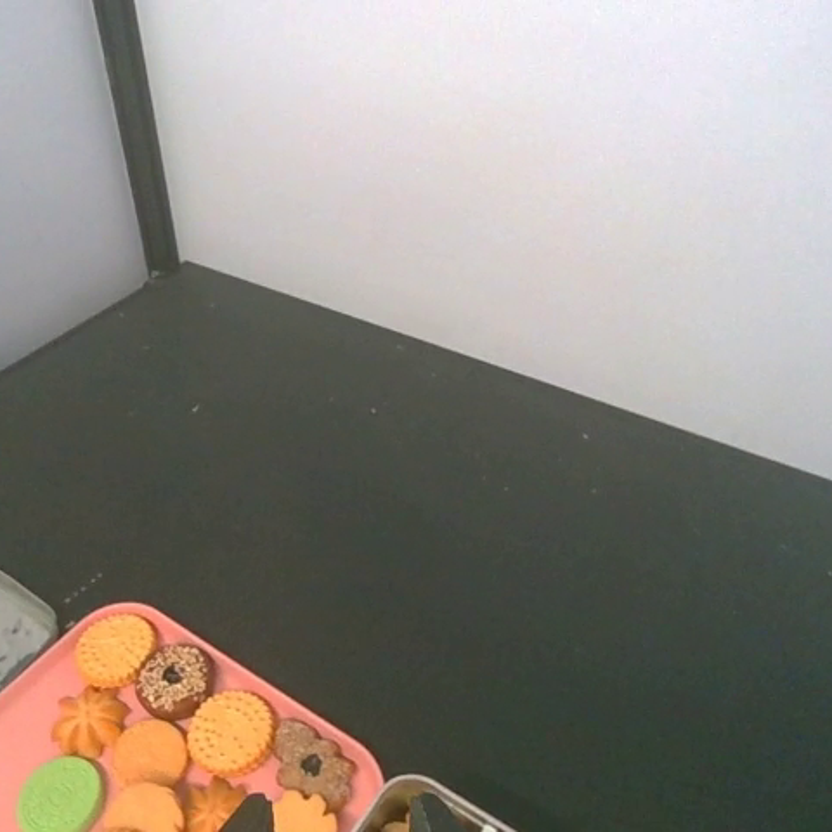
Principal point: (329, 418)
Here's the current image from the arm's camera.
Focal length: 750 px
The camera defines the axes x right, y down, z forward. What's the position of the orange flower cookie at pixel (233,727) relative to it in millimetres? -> (-52, 167, 405)
